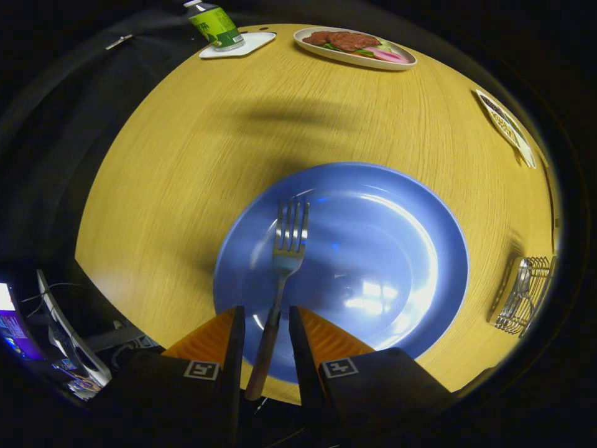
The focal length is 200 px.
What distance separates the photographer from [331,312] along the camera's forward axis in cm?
16.7

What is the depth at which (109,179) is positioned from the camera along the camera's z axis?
23.0 centimetres

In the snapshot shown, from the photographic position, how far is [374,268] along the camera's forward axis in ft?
0.55

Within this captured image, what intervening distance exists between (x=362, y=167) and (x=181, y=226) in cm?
19.7

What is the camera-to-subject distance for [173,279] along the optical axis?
193 mm

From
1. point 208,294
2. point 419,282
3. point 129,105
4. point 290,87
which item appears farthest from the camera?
point 129,105

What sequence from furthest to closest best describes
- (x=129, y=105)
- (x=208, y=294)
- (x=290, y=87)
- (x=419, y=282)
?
(x=129, y=105) → (x=290, y=87) → (x=208, y=294) → (x=419, y=282)

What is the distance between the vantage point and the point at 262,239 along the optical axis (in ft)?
0.58

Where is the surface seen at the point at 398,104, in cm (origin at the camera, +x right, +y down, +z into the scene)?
(13.6, -17.4, 19.2)

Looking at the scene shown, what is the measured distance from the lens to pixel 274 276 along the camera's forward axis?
0.17m

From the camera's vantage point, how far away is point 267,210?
0.550 feet

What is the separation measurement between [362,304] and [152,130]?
0.39 m

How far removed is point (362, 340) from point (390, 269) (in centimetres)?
8.1

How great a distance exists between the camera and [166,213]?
0.20 metres

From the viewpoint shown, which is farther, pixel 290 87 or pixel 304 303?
pixel 290 87

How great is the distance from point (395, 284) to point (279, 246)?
0.371ft

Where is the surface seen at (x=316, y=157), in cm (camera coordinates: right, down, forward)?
(2.0, -7.6, 19.4)

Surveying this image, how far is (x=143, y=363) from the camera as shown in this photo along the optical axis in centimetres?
4.4

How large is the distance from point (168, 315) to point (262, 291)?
139 millimetres

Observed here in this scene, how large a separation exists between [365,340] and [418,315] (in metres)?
0.06

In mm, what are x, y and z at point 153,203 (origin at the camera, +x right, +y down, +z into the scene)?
(-180, -33, 209)

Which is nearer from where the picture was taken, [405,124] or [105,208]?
[405,124]

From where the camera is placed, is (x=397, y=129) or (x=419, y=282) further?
(x=397, y=129)
